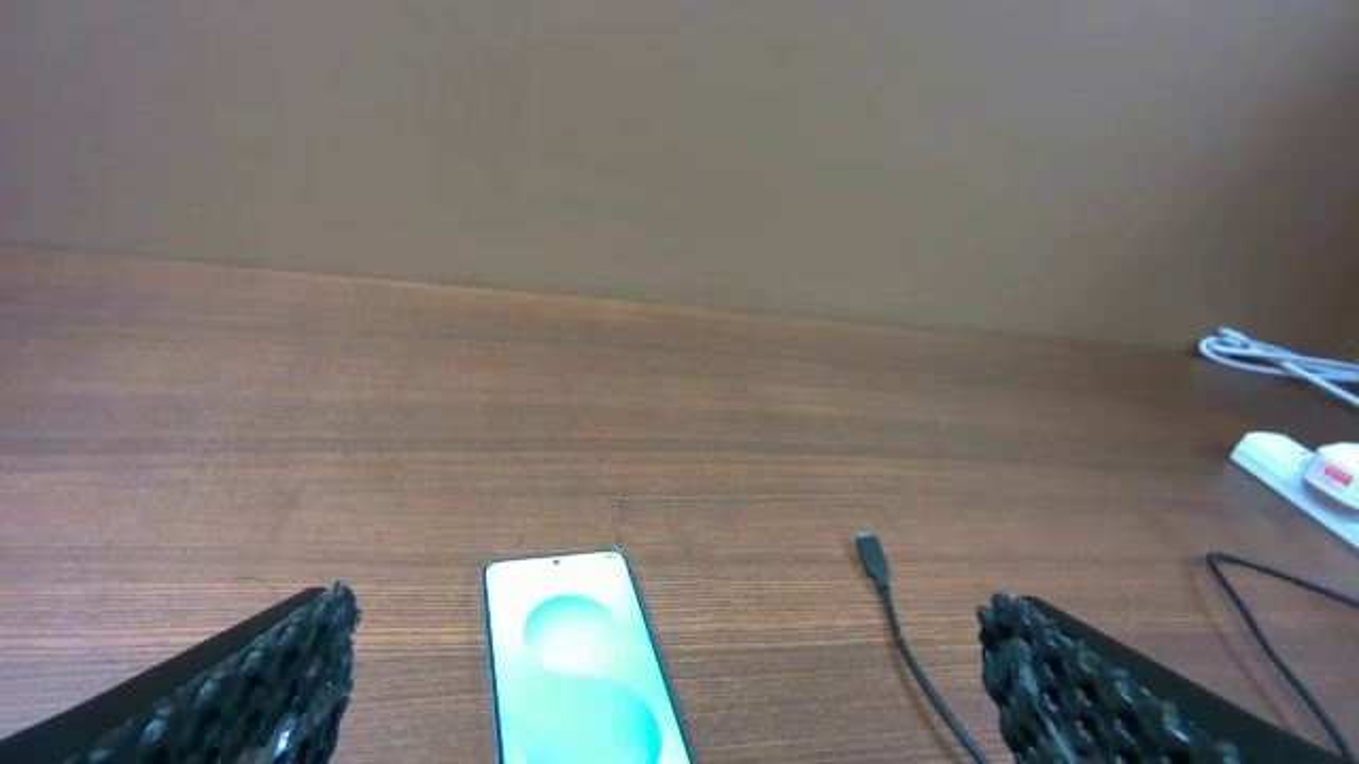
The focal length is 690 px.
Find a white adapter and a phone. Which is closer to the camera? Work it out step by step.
White adapter: pixel (1313, 478), depth ≈ 50.3 cm
Phone: pixel (582, 703), depth ≈ 26.6 cm
Comparison: 26.6 < 50.3
Answer: phone
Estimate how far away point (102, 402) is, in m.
0.380
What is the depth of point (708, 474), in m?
0.422
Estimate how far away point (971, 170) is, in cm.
62.9
